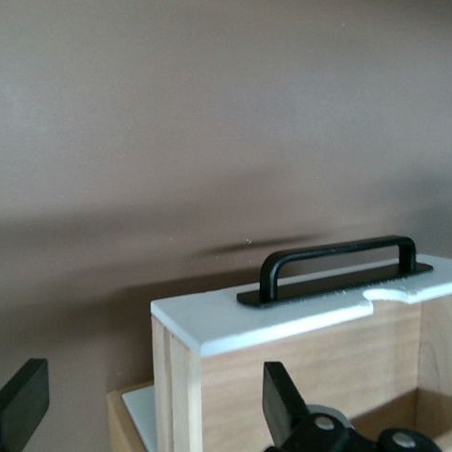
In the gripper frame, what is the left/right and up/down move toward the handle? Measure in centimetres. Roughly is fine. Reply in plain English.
That's 9 cm to the right and 3 cm up.
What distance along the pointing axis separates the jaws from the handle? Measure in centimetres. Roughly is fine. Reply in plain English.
Roughly 12 cm ahead of the tips.
